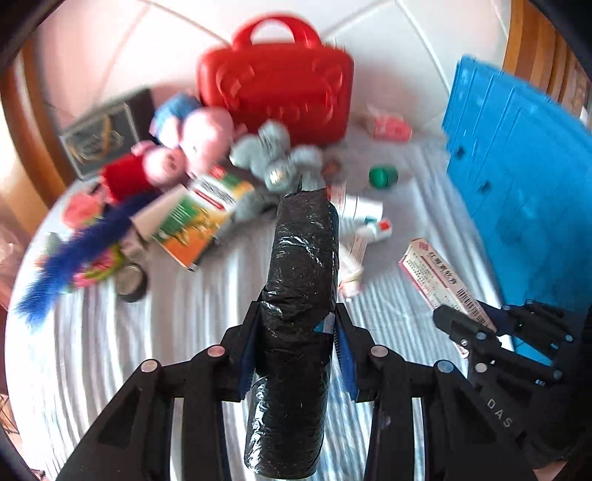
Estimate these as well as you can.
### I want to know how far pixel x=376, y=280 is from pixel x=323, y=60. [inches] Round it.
15 inches

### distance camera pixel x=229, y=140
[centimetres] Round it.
The camera is 31 centimetres from pixel x=229, y=140.

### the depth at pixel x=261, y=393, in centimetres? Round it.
9 centimetres from the camera.

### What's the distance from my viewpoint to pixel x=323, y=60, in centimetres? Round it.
Around 29 centimetres.

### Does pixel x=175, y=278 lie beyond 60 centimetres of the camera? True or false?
false

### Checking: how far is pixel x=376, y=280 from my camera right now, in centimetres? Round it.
About 28 centimetres.

